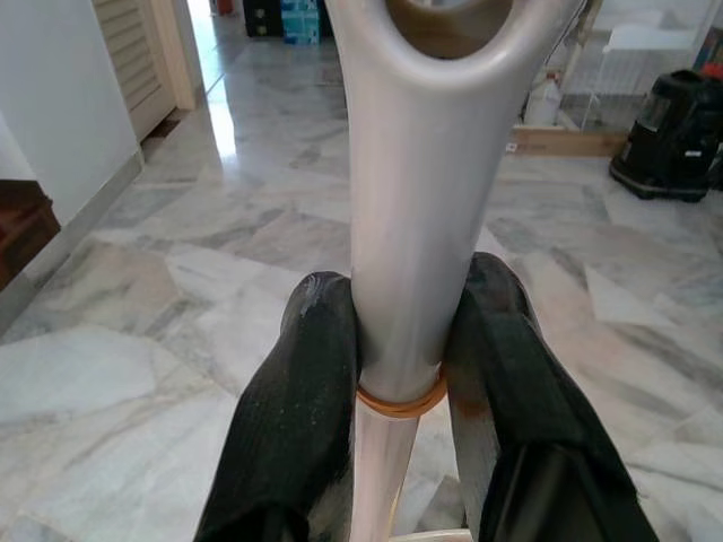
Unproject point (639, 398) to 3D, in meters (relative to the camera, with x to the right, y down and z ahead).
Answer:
(0.590, 0.275, 0.981)

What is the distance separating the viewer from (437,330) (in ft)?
0.279

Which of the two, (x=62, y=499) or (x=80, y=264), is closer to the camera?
(x=62, y=499)

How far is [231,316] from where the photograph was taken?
116.1cm

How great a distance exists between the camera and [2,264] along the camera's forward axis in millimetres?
1101

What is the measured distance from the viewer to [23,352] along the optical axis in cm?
105.6

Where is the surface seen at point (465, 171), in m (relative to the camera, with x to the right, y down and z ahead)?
(0.014, -0.014, 0.063)

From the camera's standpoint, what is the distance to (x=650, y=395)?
0.987 meters

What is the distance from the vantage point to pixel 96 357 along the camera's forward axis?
1049 mm

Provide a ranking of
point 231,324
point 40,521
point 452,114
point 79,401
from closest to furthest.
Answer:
point 452,114 < point 40,521 < point 79,401 < point 231,324

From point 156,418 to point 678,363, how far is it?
3.812ft

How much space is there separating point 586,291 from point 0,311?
1.484m

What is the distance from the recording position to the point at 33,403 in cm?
95.5

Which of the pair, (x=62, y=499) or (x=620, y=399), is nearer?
(x=62, y=499)

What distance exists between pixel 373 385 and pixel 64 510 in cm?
96.5

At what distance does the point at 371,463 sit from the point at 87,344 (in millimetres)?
1158

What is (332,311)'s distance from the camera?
78 millimetres

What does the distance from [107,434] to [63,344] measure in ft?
0.990

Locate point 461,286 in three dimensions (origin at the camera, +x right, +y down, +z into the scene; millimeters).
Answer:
(17, 3, 82)

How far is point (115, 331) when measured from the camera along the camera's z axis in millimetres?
1112

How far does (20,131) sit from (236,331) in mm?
750

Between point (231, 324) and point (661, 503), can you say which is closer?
point (661, 503)

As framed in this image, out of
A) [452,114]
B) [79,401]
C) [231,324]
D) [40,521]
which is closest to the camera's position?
[452,114]
